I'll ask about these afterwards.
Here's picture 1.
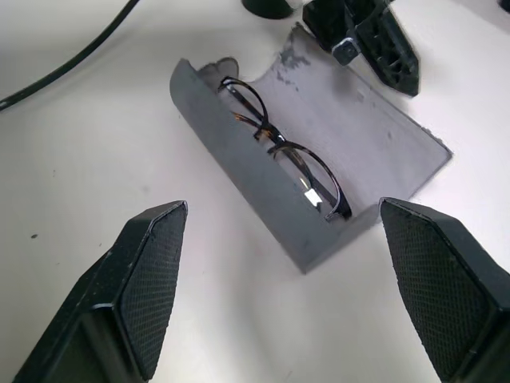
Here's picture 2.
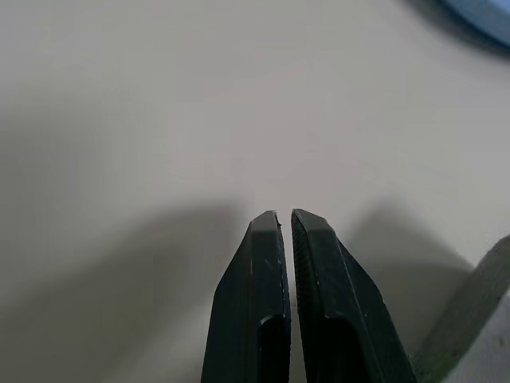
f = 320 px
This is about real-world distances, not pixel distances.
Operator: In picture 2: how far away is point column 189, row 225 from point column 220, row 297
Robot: Roughly 5.5 cm
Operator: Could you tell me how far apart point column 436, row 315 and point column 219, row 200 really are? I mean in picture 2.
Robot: Roughly 9.6 cm
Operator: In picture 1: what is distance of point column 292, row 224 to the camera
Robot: Roughly 16.8 cm
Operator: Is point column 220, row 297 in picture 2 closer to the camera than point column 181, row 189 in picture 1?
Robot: Yes
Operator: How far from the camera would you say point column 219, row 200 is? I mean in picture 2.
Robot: Roughly 12.5 cm
